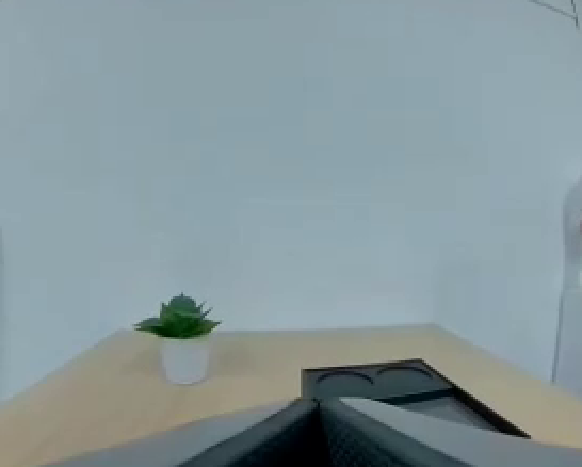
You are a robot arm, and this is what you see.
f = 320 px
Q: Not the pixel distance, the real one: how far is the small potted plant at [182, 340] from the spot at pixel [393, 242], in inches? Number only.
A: 27
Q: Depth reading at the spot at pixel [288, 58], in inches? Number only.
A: 37
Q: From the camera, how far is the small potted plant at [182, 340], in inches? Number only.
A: 21
